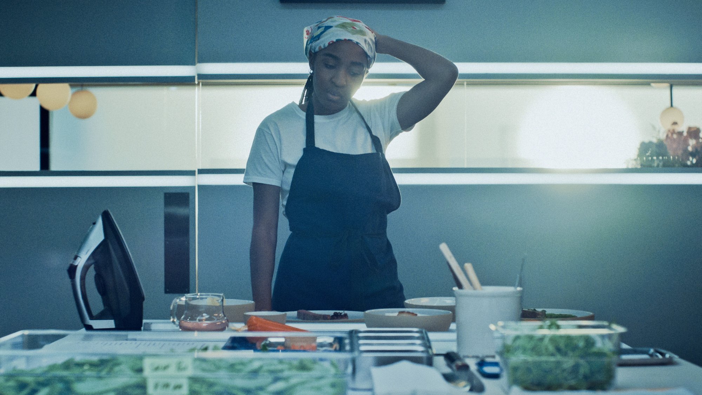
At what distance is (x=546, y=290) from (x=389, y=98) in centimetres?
112

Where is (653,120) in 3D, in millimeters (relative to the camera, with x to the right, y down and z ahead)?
(1253, -318, 2408)

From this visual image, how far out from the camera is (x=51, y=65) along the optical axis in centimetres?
241

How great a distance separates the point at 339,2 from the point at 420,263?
3.65 feet

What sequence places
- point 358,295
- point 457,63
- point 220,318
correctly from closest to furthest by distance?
point 220,318, point 358,295, point 457,63

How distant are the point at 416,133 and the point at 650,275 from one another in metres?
1.10

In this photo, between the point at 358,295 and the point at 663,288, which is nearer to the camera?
the point at 358,295

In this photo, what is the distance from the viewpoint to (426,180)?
2.27 m

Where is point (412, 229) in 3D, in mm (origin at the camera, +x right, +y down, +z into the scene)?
(250, 128, 2344)

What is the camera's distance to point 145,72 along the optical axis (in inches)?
92.7

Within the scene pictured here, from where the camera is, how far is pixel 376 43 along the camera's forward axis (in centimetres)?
163

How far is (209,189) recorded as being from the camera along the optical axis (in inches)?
92.8

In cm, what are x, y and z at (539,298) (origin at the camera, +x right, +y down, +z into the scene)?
(76, 41, 233)

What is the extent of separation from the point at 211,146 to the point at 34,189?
75 cm

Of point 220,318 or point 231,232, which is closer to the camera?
point 220,318

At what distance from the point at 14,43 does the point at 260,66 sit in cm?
106

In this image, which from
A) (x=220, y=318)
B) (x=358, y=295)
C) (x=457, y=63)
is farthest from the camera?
(x=457, y=63)

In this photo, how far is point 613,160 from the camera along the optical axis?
2.38 metres

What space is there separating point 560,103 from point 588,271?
694 millimetres

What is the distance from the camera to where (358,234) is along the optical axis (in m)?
1.64

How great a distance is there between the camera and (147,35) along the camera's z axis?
7.85ft

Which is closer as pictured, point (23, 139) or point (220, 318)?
point (220, 318)

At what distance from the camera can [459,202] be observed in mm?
2342
